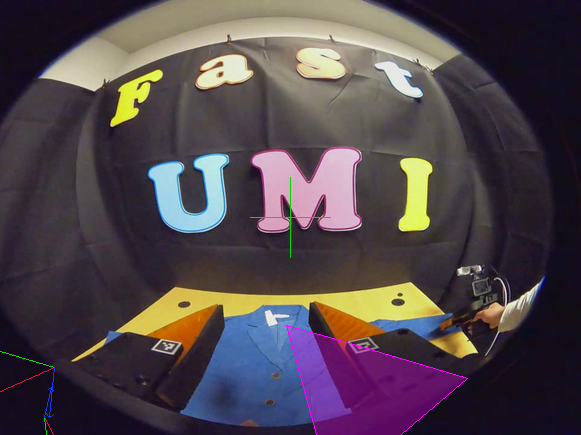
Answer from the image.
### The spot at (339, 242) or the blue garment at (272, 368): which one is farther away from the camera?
spot at (339, 242)

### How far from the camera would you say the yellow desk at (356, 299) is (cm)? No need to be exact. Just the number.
69

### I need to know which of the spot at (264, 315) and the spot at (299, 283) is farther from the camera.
spot at (299, 283)

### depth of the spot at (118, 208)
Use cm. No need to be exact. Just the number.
61

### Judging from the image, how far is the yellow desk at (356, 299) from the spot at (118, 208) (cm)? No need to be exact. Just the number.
112

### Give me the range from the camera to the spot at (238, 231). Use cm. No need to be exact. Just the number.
66

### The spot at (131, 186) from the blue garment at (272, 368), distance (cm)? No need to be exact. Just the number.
89

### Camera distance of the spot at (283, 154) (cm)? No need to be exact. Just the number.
58

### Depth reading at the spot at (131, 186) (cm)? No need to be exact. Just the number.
59

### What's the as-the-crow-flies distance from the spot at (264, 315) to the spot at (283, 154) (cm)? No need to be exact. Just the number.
63

